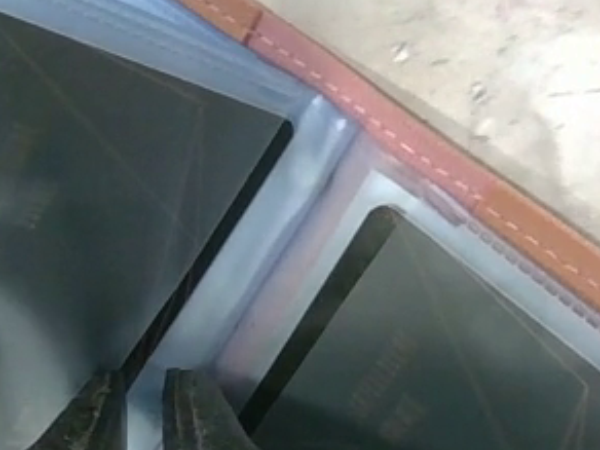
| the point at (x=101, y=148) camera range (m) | 0.124 |
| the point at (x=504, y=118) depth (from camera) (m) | 0.126 |
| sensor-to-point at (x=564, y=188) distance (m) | 0.124 |
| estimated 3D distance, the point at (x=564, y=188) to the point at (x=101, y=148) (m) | 0.063 |
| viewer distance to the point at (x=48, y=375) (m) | 0.137 |
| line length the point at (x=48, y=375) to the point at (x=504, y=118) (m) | 0.078 |
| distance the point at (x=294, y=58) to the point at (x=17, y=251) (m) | 0.049 |
